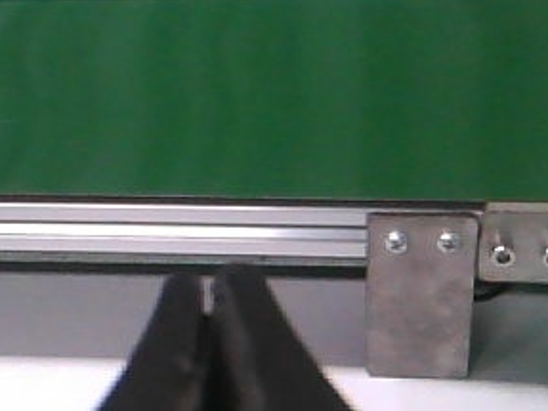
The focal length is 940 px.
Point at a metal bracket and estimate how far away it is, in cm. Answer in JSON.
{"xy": [421, 255], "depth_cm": 29.3}
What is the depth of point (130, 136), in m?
0.330
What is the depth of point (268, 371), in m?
0.087
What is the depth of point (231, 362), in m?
0.090
